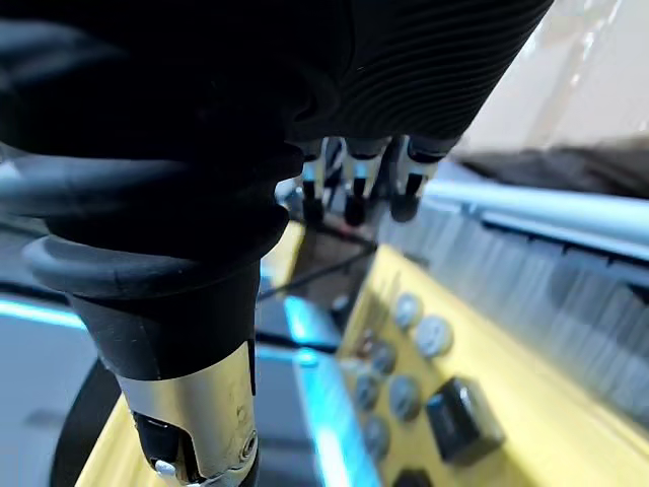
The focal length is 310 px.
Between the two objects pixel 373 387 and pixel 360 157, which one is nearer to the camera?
pixel 360 157

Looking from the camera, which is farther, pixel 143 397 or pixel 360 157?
pixel 360 157

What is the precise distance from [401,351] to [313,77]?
2.216 feet

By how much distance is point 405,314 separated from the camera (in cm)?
69.0

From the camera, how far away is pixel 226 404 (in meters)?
0.078

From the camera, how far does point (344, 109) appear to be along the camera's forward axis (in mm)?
73

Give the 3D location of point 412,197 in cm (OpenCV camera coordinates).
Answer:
(4.4, -2.8, 14.1)

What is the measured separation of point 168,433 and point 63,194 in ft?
0.195

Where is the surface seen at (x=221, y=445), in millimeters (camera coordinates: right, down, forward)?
(-25, 50, 82)

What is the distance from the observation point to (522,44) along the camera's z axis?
63mm

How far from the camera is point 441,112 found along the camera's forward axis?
0.076 meters

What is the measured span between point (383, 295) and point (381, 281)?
0.154 ft

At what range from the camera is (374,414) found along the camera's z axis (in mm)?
672

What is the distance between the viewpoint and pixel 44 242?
0.058 m

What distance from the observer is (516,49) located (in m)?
0.062

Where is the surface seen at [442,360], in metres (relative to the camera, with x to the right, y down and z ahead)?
(0.228, 0.187, 0.555)

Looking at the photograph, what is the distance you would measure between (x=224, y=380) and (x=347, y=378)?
789mm

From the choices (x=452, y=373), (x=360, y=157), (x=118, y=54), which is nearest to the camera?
(x=118, y=54)

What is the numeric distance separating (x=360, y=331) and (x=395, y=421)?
254mm

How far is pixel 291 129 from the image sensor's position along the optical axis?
0.065 m

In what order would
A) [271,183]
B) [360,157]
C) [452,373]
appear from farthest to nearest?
[452,373] > [360,157] > [271,183]

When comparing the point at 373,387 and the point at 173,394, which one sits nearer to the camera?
the point at 173,394

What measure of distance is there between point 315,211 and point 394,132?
8.7 cm
